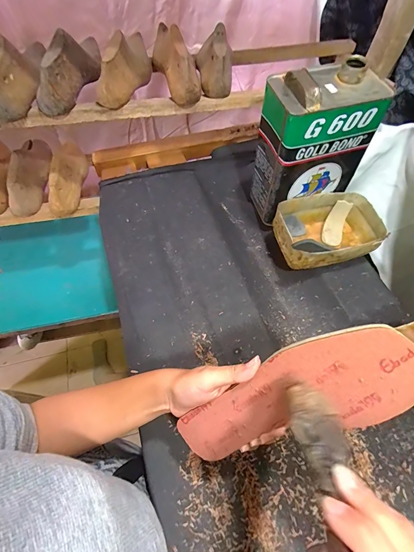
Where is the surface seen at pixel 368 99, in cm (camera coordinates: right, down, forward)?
(23.0, -25.2, 42.1)

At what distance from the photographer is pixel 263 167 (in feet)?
1.80

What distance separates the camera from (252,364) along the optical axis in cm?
25.9

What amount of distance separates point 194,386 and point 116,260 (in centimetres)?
33.8

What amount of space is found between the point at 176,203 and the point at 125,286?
214mm

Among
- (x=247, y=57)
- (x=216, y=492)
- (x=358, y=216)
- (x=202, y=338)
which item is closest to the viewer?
(x=216, y=492)

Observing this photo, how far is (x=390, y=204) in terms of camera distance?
719 millimetres

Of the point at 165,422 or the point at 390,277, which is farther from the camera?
the point at 390,277

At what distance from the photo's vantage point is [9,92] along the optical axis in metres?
0.45

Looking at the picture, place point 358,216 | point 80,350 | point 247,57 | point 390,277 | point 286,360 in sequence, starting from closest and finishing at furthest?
point 286,360
point 358,216
point 247,57
point 390,277
point 80,350

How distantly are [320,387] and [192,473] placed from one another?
0.24 m

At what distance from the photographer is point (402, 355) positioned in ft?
0.69

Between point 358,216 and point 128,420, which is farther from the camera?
point 358,216

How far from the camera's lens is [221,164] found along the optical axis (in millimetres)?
692

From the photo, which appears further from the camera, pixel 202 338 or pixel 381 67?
pixel 381 67

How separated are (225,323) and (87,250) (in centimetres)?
56.5

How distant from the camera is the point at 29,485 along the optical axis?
0.21 meters

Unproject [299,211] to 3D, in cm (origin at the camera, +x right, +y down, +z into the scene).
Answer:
(17.8, -12.5, 57.2)

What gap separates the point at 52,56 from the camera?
464mm

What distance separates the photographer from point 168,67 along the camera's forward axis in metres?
0.52

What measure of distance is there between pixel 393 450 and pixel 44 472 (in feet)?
1.43

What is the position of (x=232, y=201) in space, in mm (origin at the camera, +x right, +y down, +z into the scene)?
(60, -173, 690)

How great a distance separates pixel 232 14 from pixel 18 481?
3.864 feet
